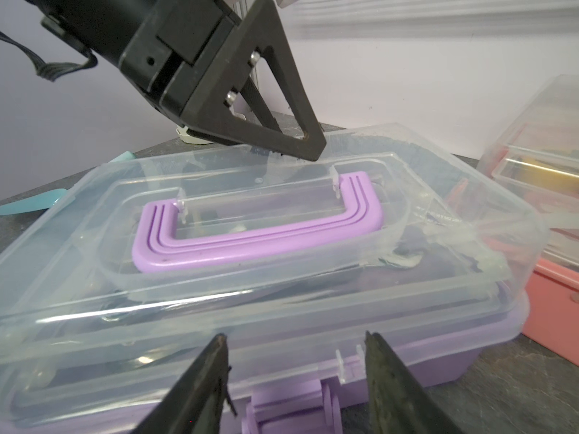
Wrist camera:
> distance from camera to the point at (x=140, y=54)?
About 0.105 metres.
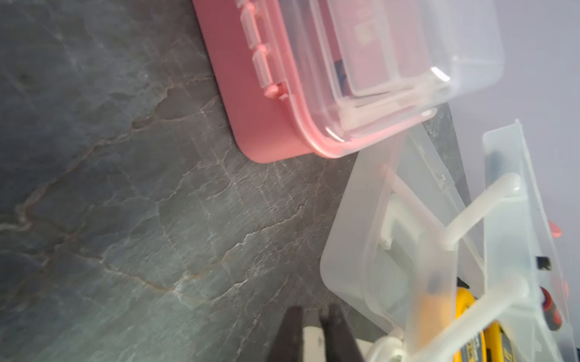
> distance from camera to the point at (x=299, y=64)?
About 0.108 metres.
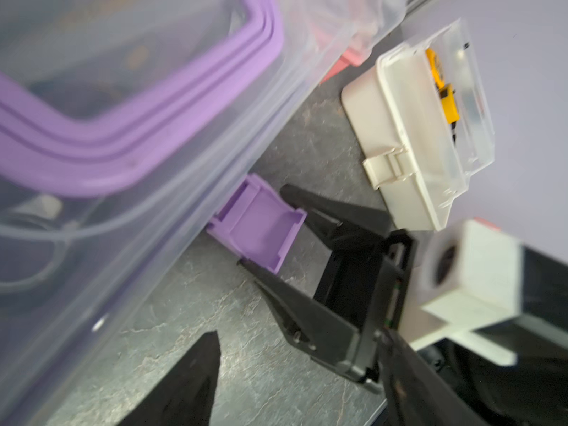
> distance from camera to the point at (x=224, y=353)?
About 0.206 metres.
